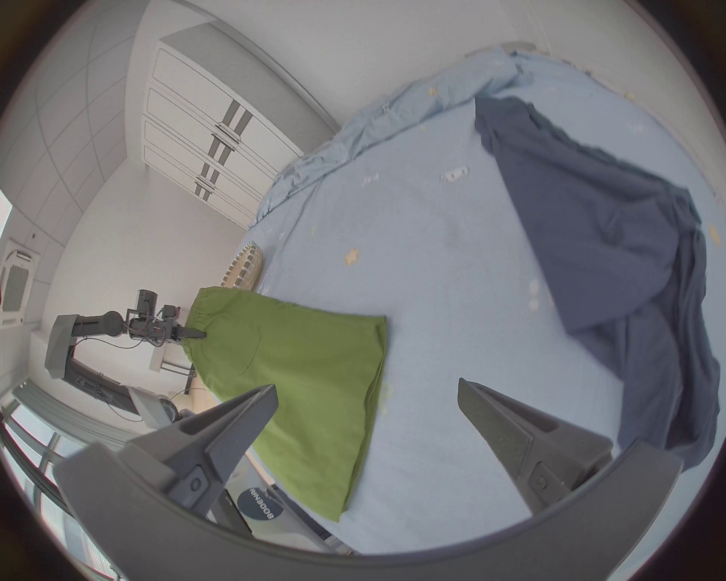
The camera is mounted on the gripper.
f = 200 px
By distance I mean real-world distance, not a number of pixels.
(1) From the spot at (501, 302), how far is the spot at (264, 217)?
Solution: Straight line: 128.3 centimeters.
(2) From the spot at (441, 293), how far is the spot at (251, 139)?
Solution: Straight line: 169.3 centimeters.
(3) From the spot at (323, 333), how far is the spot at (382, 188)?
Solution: Straight line: 33.1 centimeters.
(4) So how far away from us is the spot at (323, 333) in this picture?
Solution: 30.2 centimeters.
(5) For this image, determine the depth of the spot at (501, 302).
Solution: Around 17.6 centimeters.
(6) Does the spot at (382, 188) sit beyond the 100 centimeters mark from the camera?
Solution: No
